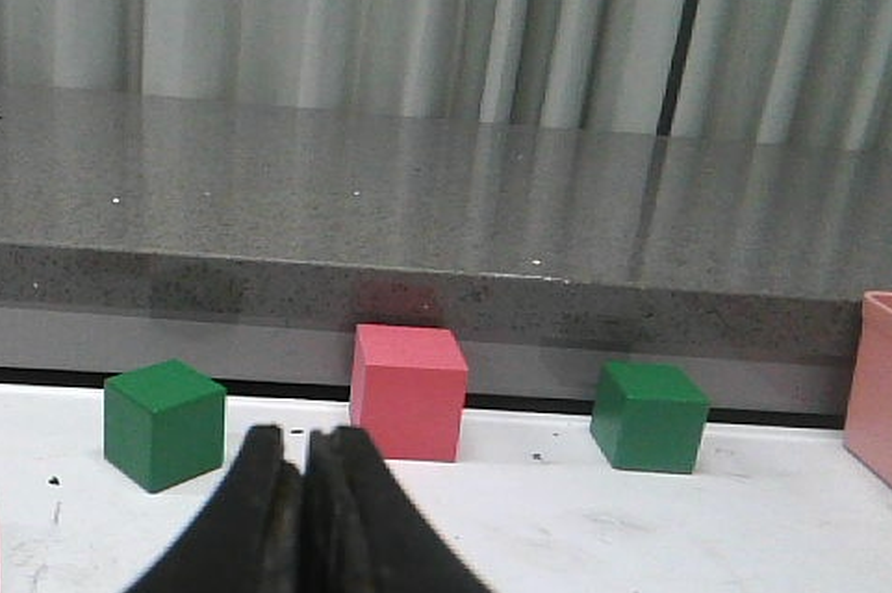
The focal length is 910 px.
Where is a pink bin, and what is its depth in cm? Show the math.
Position in the image: (878, 408)
Endpoints: (876, 291), (876, 471)
Apparent size = 471 - 291 = 180 px
Real size ≈ 11.1 cm
Depth = focal length × real size / apparent size = 910 × 11.1 / 180 = 56.1 cm
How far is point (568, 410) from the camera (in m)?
0.610
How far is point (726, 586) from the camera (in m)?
0.446
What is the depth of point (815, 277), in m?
0.623
